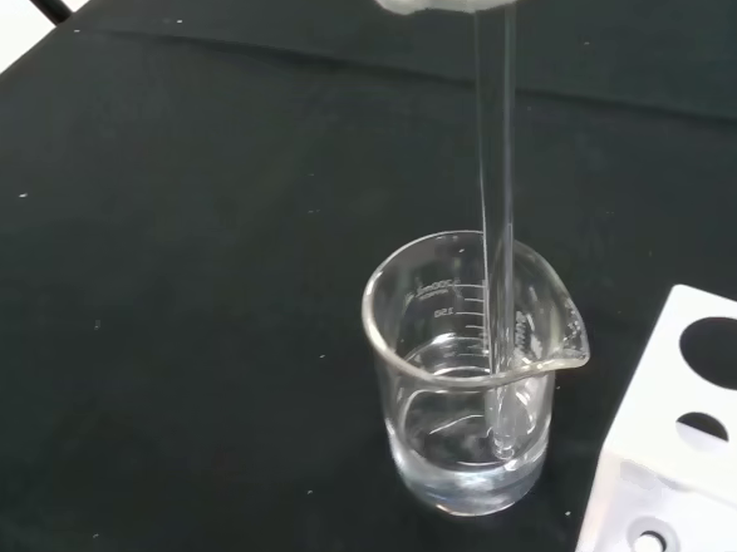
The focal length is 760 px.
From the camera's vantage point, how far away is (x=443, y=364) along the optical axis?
32.3cm

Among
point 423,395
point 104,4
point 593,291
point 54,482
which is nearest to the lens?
point 423,395

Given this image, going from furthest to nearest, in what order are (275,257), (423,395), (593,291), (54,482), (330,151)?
(330,151) > (275,257) > (593,291) > (54,482) > (423,395)

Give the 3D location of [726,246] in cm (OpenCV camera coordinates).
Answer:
(17.8, -1.5, 38.3)

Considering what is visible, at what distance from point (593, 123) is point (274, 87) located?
207 mm

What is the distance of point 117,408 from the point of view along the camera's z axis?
1.171 feet

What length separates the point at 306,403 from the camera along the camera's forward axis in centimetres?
34.8

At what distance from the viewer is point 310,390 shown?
0.352 metres

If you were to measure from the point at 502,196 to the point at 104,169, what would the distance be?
0.241 meters

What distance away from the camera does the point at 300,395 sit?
1.150 feet

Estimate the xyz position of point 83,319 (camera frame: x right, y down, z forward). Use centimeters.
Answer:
(-14.5, 2.2, 39.5)

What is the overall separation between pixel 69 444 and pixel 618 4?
0.448 m

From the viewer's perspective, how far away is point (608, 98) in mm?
469

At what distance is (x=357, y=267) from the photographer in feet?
1.310

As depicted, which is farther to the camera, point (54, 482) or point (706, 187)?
point (706, 187)

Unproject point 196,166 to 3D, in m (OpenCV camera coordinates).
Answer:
(-0.104, -0.067, 0.467)

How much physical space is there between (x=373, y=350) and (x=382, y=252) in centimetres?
16.3

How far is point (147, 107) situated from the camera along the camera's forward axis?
0.513 m

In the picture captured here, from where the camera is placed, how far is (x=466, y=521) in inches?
11.96

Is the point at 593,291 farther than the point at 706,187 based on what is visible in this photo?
No

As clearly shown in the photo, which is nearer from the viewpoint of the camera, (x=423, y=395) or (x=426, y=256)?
(x=423, y=395)

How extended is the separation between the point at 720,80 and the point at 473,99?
0.149 m

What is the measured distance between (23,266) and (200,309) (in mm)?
111
